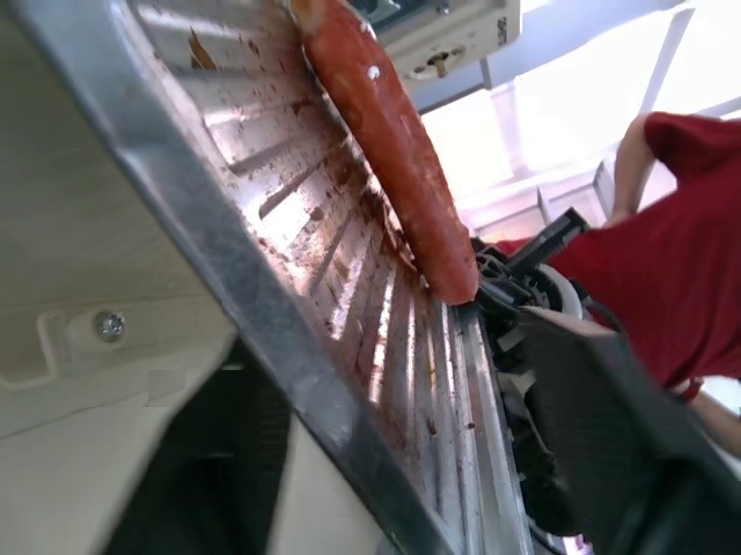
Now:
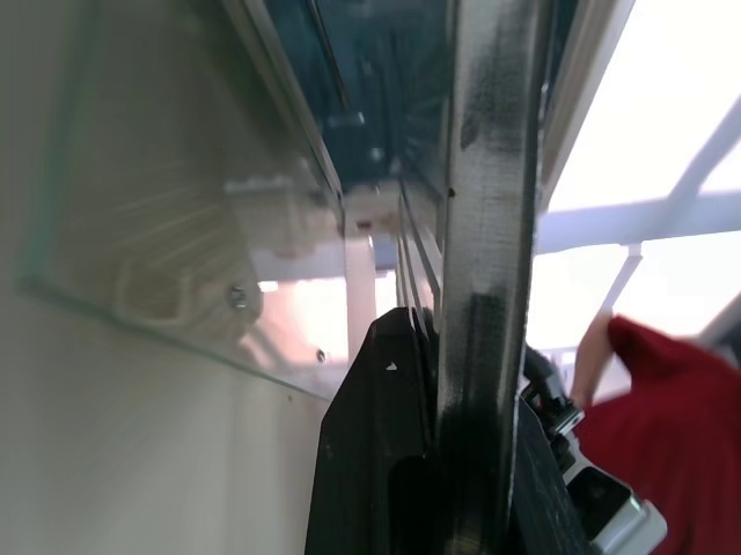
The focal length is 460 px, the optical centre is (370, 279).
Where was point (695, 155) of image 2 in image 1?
out of view
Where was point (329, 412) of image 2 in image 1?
on the gripper
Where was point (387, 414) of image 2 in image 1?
on the gripper
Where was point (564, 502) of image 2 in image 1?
on the gripper
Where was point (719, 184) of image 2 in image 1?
out of view
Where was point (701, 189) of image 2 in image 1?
out of view
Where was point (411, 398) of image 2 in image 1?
on the gripper
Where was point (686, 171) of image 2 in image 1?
out of view
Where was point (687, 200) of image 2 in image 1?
out of view
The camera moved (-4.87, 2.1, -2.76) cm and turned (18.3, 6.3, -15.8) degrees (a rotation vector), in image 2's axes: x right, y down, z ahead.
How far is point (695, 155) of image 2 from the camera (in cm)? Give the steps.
Match in image 1: out of view, so can't triangulate
Depth by eye: about 89.0 cm
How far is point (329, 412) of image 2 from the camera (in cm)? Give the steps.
Match in image 1: it moves with the camera, so can't triangulate
Depth by eye: about 6.7 cm
